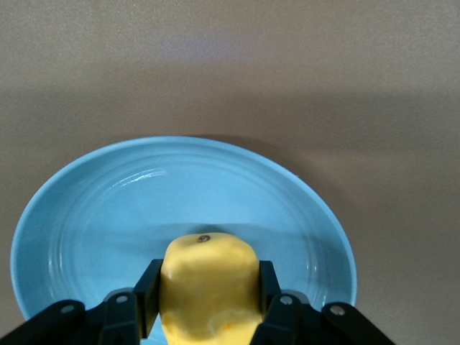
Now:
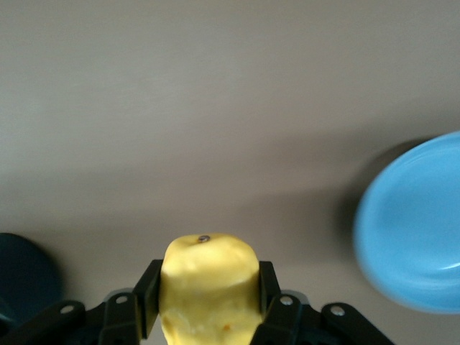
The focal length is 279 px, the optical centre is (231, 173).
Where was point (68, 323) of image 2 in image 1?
on the gripper
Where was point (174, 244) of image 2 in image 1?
moved
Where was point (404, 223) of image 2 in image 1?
[119, 280]
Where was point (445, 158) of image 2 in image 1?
[175, 185]
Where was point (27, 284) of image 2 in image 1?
out of view
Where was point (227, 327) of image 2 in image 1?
moved
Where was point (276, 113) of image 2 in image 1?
out of view
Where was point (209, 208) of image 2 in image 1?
out of view
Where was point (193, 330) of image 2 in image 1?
moved
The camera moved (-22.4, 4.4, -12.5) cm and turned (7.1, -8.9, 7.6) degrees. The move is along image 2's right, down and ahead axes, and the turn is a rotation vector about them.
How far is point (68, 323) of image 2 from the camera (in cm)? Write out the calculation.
In image 1: it moves with the camera, so can't triangulate
Depth by eye ≈ 10.0 cm
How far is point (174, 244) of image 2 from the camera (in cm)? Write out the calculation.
In image 1: it moved, so can't triangulate
Depth by eye ≈ 15.1 cm
